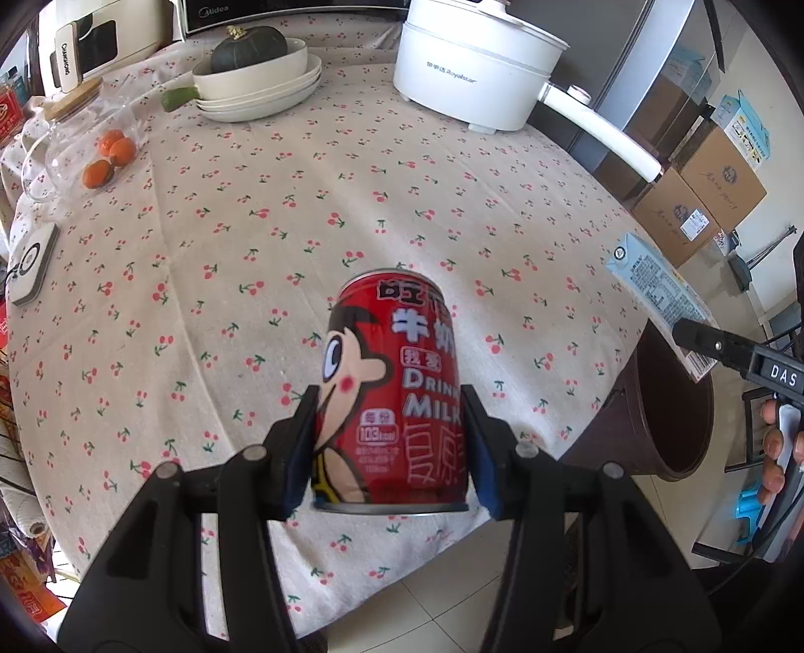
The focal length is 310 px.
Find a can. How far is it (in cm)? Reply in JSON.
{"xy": [389, 452], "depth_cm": 7.6}
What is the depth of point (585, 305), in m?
0.232
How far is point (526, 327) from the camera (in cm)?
21.1
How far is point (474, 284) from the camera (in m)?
0.220
